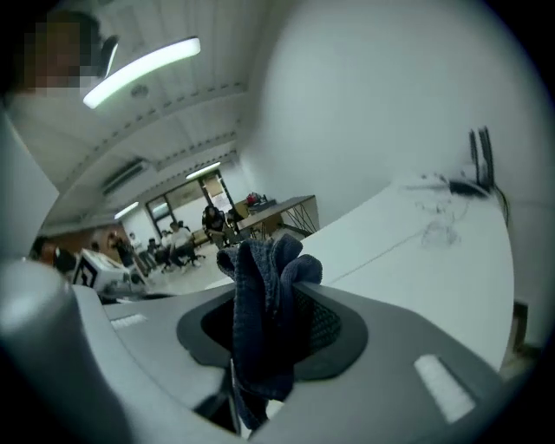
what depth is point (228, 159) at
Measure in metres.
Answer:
3.964 metres
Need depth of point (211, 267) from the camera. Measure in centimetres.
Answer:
236.9 centimetres
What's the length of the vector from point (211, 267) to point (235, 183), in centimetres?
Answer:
274.5 centimetres
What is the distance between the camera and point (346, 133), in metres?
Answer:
0.800 metres
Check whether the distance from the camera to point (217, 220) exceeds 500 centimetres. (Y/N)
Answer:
N
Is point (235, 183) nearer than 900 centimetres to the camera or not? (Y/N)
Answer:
Y
